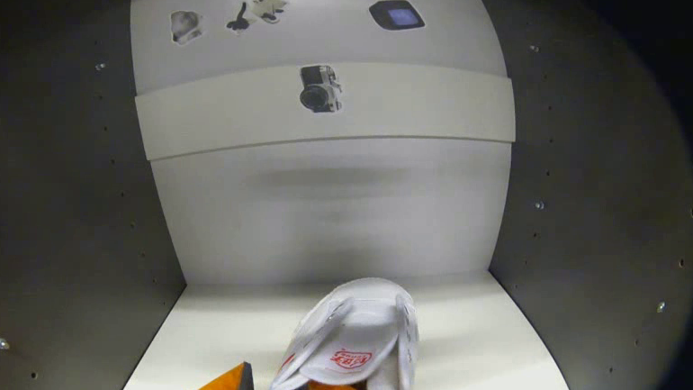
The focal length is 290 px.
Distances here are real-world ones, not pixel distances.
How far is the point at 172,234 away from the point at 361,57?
0.863 ft

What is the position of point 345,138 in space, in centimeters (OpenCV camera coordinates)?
(0.0, -5.5, 24.6)

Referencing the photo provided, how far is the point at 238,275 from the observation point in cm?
27.9

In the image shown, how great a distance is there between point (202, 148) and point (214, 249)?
0.117 meters

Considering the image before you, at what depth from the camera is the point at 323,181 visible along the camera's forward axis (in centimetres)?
25.6

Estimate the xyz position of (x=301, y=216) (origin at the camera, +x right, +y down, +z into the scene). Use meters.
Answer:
(-0.040, 0.022, 0.264)

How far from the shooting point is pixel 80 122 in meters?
0.140

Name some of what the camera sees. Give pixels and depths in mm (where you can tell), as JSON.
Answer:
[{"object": "smooth white shelf floor", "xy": [483, 377]}, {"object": "small red emblem", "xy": [350, 358]}, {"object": "pale flat shelf board", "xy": [411, 112], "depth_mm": 242}, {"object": "shoe cabinet", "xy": [15, 251]}]

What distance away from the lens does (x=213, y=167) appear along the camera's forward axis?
24.0 centimetres

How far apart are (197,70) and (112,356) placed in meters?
0.278

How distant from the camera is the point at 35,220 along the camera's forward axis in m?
0.096

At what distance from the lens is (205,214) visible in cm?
25.3

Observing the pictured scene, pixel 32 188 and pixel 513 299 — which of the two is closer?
pixel 32 188

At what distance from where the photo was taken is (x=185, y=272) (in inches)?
10.68

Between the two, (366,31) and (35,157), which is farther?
(366,31)

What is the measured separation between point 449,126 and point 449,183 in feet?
0.197

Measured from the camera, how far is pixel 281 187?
253mm
